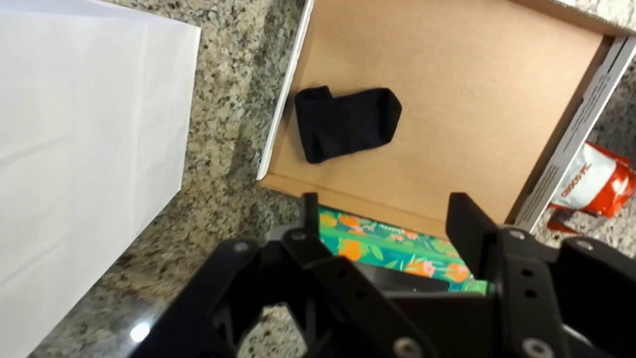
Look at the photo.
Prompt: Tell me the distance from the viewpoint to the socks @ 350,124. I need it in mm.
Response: 495

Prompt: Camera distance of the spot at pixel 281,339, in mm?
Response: 497

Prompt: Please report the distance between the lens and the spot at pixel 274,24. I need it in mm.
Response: 465

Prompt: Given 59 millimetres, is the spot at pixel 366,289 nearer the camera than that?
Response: No

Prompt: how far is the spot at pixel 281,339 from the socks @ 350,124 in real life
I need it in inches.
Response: 12.1

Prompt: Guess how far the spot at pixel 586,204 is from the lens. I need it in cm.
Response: 51.6

